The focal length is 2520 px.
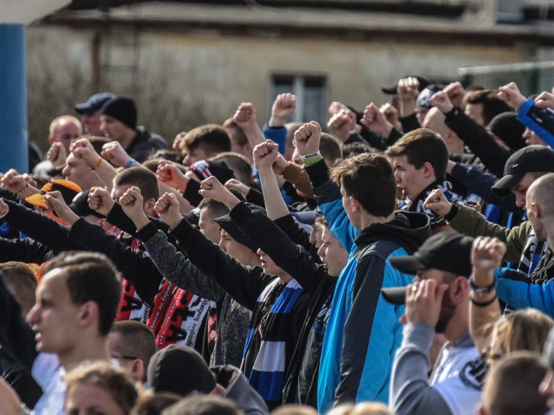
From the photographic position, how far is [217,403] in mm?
7229

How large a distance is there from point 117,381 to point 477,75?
65.6ft

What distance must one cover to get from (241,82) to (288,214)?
35.0m

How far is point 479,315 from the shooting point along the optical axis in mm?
8786

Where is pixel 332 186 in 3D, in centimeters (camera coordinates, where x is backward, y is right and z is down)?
(-1250, 28, -11)

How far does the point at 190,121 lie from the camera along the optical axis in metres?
47.5

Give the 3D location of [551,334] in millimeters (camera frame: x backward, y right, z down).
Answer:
(-6990, 760, 353)

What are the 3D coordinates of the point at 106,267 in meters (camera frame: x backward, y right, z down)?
(-9.28, -0.63, 0.22)

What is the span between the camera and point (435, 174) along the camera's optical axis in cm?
1439

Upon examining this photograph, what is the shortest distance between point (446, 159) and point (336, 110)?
179 inches

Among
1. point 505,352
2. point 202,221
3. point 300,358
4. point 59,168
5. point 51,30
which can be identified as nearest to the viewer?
point 505,352

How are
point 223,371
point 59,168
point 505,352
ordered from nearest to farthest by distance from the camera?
point 505,352, point 223,371, point 59,168

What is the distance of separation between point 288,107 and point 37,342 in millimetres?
7421

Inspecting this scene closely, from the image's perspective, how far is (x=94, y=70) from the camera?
157 ft

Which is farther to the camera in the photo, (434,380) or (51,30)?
(51,30)

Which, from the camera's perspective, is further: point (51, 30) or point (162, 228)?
point (51, 30)

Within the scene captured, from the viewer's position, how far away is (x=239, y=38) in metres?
48.9

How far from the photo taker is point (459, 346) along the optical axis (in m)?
9.05

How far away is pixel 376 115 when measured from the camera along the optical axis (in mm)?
18318

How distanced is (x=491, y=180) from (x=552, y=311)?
4184mm

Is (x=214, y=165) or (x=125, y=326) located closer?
(x=125, y=326)

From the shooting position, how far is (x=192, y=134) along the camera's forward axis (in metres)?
19.6

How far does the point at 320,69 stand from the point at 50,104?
598 centimetres
